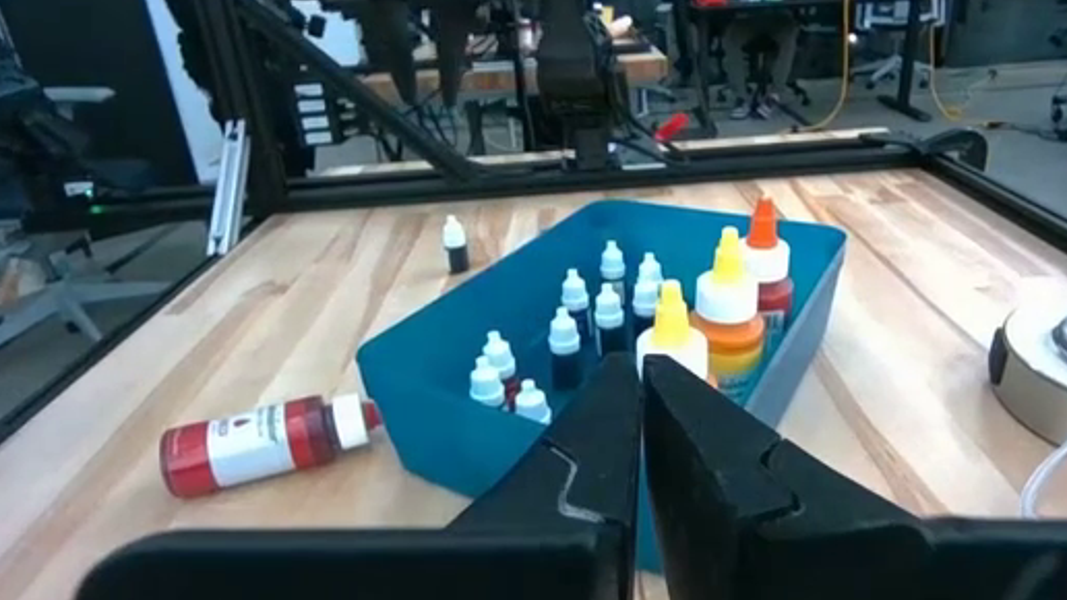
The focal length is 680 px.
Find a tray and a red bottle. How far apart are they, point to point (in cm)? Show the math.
Tray: pixel (462, 441), depth ≈ 30.0 cm
Red bottle: pixel (220, 454), depth ≈ 32.2 cm
Difference across the image ≈ 12.1 cm
Depth difference = 32.2 - 30.0 = 2.2 cm
Total distance = √(difference across the image² + depth difference²) = √(12.1² + 2.2²) = 12.3 cm
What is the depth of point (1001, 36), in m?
3.903
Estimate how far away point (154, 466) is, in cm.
35.6
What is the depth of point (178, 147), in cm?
314.1
